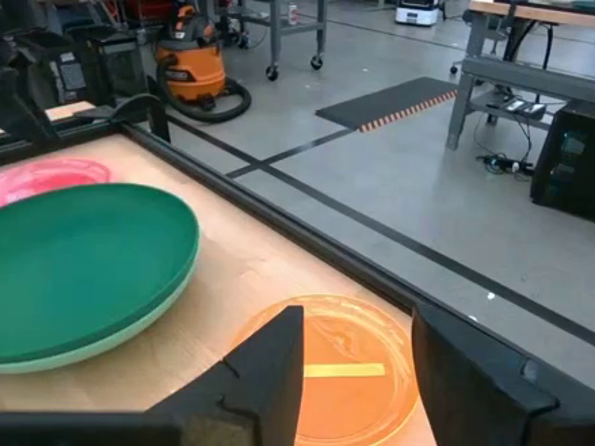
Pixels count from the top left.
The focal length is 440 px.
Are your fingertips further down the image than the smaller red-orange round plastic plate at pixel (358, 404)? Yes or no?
No.

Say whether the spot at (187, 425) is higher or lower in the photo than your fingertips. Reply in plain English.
In the photo, the spot at (187, 425) appears lower than the fingertips.

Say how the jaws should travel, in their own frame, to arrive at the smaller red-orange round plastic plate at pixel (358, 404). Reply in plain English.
You'd move 24 millimetres right, 176 millimetres down and 177 millimetres forward.

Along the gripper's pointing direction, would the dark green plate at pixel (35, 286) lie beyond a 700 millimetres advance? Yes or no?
No

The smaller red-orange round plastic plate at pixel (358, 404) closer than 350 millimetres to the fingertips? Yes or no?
Yes

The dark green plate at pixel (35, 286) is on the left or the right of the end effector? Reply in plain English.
Hmm, left.

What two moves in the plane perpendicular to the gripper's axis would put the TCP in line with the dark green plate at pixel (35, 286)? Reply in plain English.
The alignment correction needed for the dark green plate at pixel (35, 286) in the gripper's frame is 273 millimetres left and 125 millimetres down.

